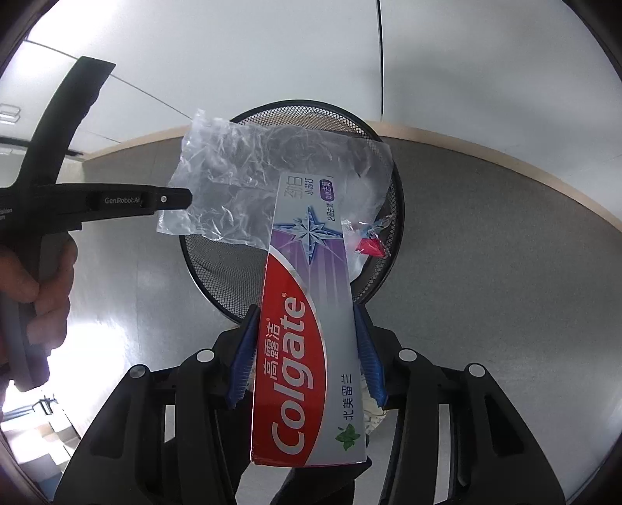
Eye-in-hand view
Q: How far is the spot at pixel [205, 127] from me, looking through this camera? Roughly is fine. Tell me briefly.
A: Roughly 18 cm.
Q: Is the spot at pixel [300, 424] or is the spot at pixel [395, 115] the farther one from the camera? Tell me briefly.
A: Looks like the spot at pixel [395, 115].
Q: i need the depth for the spot at pixel [441, 233]
Roughly is fine. Tell me briefly.
A: Close to 41 cm.
Q: Taking depth into account, what's the distance between the spot at pixel [318, 114] and the spot at pixel [441, 233]? Roughly is fine. Tell me briefly.
A: About 32 cm apart.
